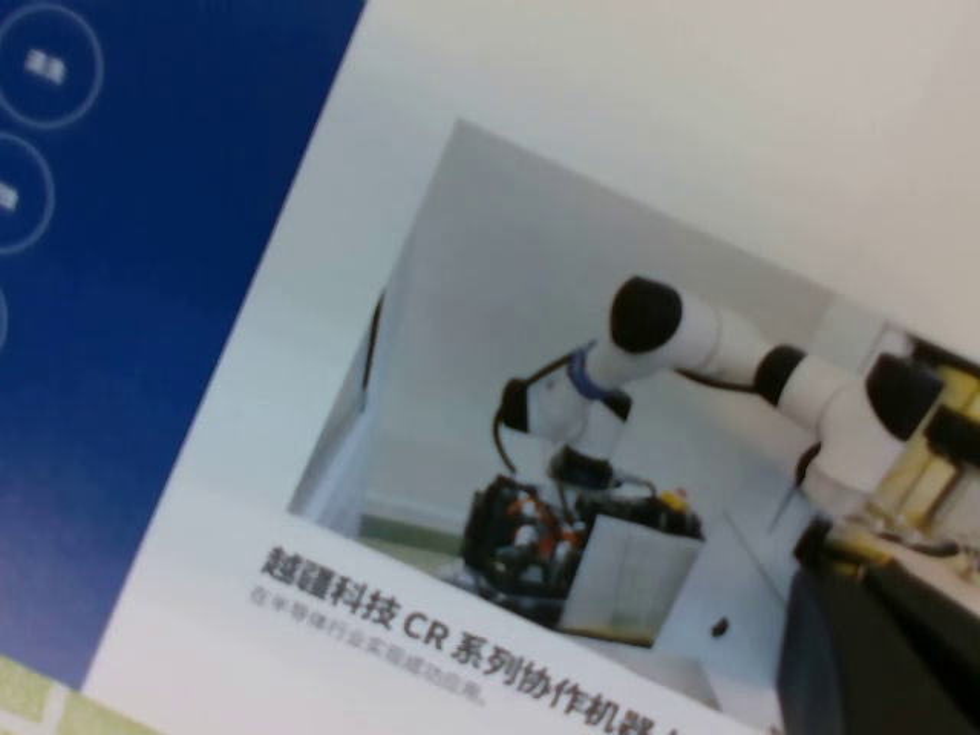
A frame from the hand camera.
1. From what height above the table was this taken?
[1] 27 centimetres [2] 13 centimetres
[2] 13 centimetres
